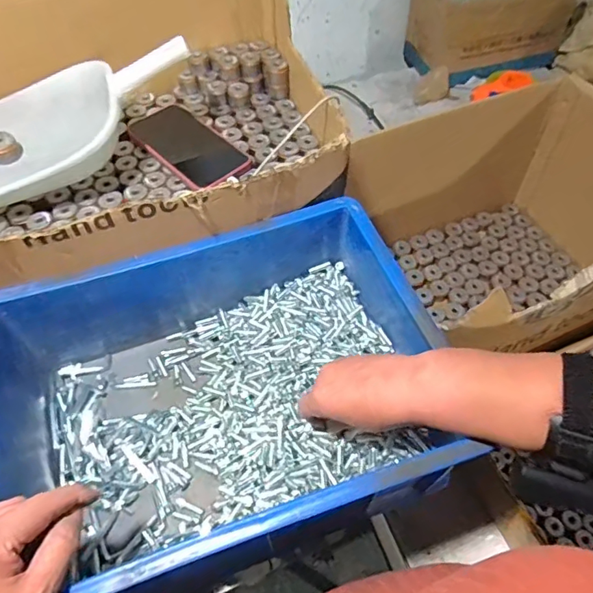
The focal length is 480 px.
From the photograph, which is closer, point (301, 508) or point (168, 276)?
point (301, 508)

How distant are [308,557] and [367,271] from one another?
0.97 m

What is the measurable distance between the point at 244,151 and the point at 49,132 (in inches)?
9.74

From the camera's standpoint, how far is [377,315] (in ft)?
1.77

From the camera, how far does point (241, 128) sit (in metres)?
0.63

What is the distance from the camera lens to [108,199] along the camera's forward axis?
55.6 cm

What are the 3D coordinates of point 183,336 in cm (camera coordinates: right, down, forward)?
(-13.9, 4.9, 59.3)

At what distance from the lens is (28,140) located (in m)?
0.60

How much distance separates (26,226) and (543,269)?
0.84 metres

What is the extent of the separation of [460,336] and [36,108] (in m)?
0.62

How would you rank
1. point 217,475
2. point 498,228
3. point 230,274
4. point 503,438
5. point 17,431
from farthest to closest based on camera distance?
point 498,228 > point 230,274 > point 217,475 > point 17,431 > point 503,438

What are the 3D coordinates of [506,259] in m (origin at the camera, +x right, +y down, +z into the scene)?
(0.398, -0.070, 0.915)

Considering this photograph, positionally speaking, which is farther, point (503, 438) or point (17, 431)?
point (17, 431)

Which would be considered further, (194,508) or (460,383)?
(194,508)

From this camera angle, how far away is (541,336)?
0.69 metres

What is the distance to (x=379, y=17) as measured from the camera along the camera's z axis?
4.312 feet

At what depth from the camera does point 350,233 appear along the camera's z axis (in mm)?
550

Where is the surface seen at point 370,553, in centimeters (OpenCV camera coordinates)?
(18.3, 63.5, 119.7)

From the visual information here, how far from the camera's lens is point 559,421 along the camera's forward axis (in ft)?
1.11

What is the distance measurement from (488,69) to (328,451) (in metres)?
1.17

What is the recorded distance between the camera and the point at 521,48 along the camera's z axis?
4.104 feet

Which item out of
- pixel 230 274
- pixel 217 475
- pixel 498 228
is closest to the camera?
pixel 217 475

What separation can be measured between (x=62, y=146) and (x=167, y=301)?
0.26 metres
